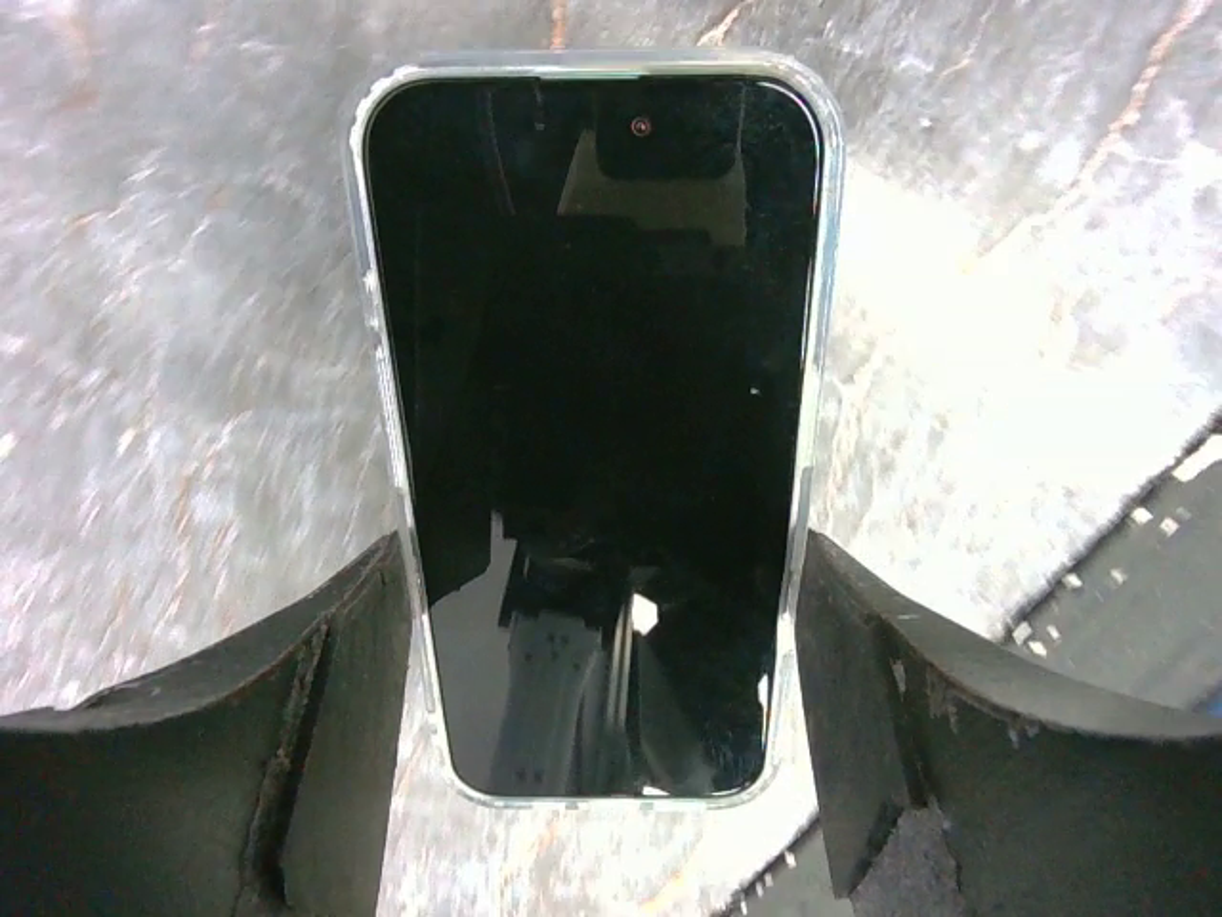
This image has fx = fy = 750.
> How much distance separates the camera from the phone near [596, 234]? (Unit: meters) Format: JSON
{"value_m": 0.114}
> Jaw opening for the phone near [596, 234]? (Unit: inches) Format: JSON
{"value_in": 2.8}
